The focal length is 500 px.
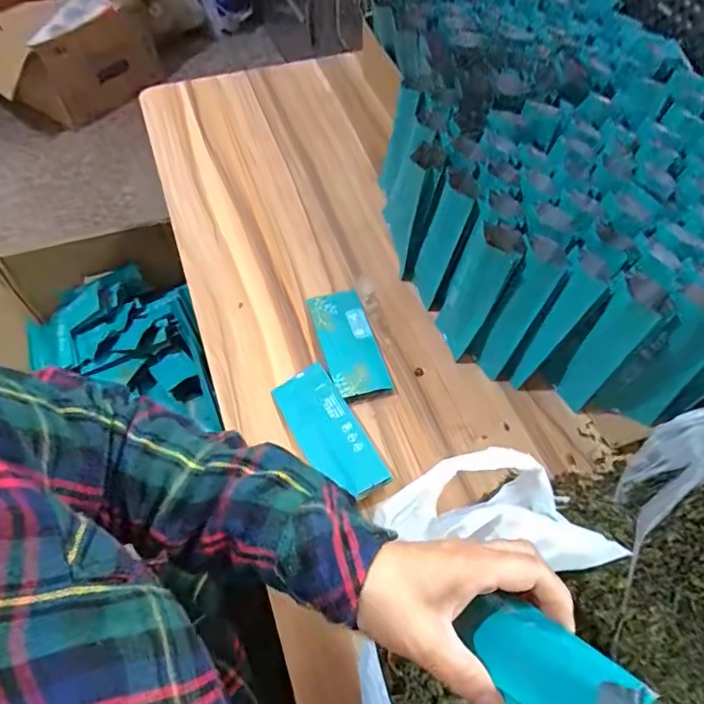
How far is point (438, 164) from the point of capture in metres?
0.47

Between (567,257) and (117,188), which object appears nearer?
(567,257)

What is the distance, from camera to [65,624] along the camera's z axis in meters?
0.18

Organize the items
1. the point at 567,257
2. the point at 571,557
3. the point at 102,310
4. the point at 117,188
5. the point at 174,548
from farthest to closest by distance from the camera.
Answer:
the point at 117,188, the point at 102,310, the point at 567,257, the point at 571,557, the point at 174,548

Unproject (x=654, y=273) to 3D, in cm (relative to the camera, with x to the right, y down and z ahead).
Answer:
(23.8, -6.1, 39.5)

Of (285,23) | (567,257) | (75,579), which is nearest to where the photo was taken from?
(75,579)

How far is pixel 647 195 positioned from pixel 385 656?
0.44m

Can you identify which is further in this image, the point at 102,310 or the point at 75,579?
the point at 102,310

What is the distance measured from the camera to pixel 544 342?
0.44 m

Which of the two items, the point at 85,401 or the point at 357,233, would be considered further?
the point at 357,233

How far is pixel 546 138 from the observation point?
1.636 ft

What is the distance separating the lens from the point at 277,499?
277 millimetres

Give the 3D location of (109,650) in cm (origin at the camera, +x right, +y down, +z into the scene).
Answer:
(-9.5, 11.7, 18.7)

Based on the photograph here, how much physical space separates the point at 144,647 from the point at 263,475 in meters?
0.11

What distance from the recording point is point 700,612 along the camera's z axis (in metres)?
0.32

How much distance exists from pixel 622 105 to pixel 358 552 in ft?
1.74

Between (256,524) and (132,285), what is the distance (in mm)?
604

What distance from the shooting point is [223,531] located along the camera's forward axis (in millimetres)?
283

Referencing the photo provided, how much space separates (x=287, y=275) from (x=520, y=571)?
1.373ft

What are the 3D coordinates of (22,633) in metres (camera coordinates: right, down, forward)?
(-0.117, 0.100, 0.172)

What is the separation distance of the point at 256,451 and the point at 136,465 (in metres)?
0.08

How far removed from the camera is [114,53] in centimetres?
171.2

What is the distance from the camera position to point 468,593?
0.24 m
